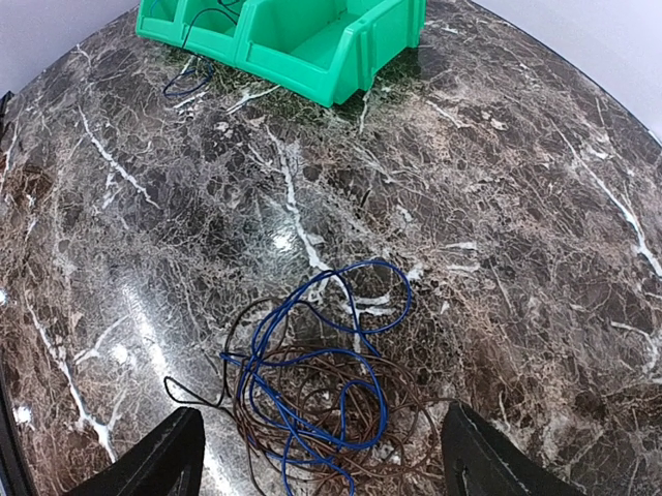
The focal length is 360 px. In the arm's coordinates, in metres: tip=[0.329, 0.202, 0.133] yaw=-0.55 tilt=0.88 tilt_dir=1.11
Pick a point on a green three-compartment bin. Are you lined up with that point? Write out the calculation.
Green three-compartment bin: pixel (323, 49)
Going straight down, the gripper lands at: (340, 417)
Gap right in the picture ≈ -0.010 m
Gap up in the picture ≈ 0.348 m
Picture right, in the arm's axes = (cos(yaw), sin(yaw)) = (cos(-0.55), sin(-0.55)) = (0.853, -0.523)
Picture up, in the arm's axes = (-sin(yaw), cos(yaw)) = (0.523, 0.853)
Move = gap right × picture right + gap up × picture up = -0.010 × (0.853, -0.523) + 0.348 × (0.523, 0.853) = (0.173, 0.302) m
New position = tip + move = (0.329, 0.202) + (0.173, 0.302) = (0.502, 0.504) m
Length of the move = √(0.173² + 0.302²) = 0.348 m
Lined up (within 0.02 m)? 0.348 ≥ 0.02, so no
